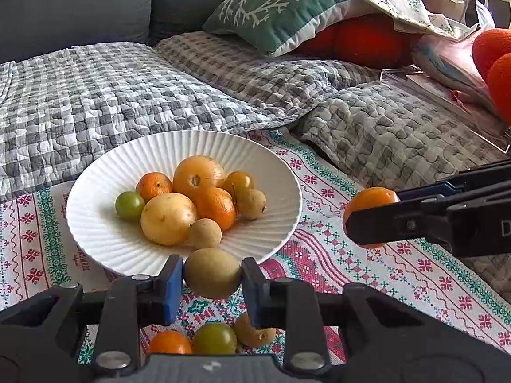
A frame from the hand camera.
Would pulling the green tomato at pixel (128, 203) toward the orange tomato at pixel (370, 198) mean dragging it to the right in the image?
yes
Seen by the camera, which item is not farther left, the tan fruit at pixel (168, 218) or the orange tomato at pixel (370, 198)?
the orange tomato
If someone denied that the orange tomato at pixel (370, 198) is farther from the camera than the tan fruit at pixel (168, 218), would they be wrong or right?
right
If the camera pans steadily, which direction, left or right, makes the green tomato at pixel (128, 203) drop out of view soonest?
right
Which direction of camera yaw, left or right, would bring the white ribbed plate at pixel (116, 244) closer to the middle of the image?
left
If both were identical tools, which would look larger to this wrist camera, the green tomato at pixel (128, 203) or the orange tomato at pixel (370, 198)?
the orange tomato
